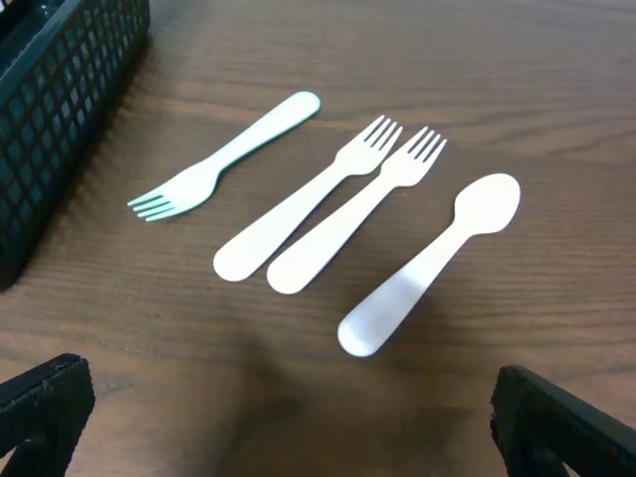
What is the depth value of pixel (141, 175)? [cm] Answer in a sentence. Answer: In this image, the depth of pixel (141, 175) is roughly 25.7 centimeters.
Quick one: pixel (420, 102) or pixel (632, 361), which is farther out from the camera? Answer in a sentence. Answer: In this photo, of pixel (632, 361) and pixel (420, 102), the more distant one is pixel (420, 102).
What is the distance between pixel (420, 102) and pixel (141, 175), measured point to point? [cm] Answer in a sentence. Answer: Going straight from pixel (420, 102) to pixel (141, 175) covers 21.3 centimeters.
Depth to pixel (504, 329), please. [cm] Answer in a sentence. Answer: The depth of pixel (504, 329) is 23.1 centimeters.
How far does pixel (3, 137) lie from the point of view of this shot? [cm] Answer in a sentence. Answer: Pixel (3, 137) appears at a camera distance of 16.8 centimeters.
